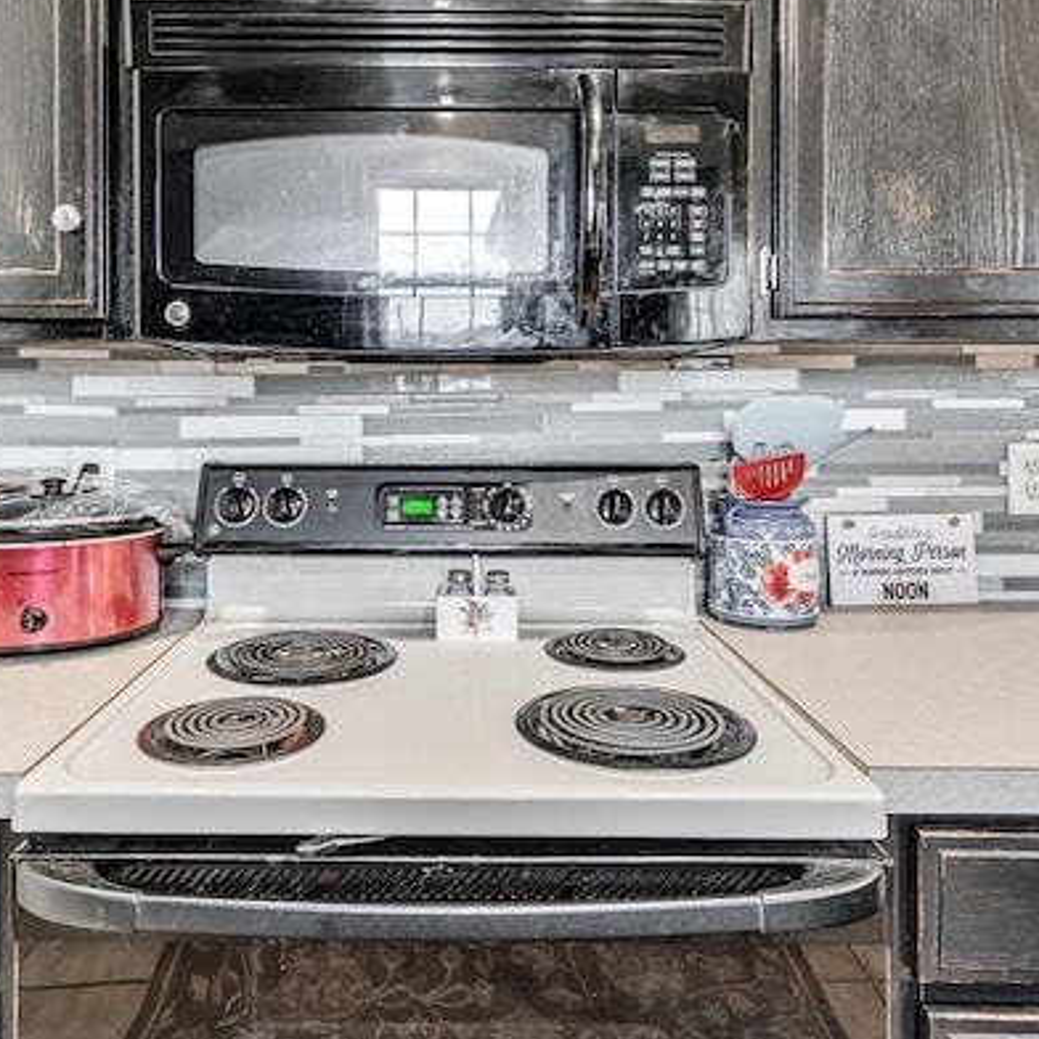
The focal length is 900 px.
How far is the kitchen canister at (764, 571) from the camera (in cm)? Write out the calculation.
Opposite edges: (765, 502), (765, 629)
True span: about 19.6 cm
Apparent span = 629 - 502 = 127 px
Distance from the camera = focal length * true span / apparent span = 900 * 19.6 / 127 = 138.9 cm
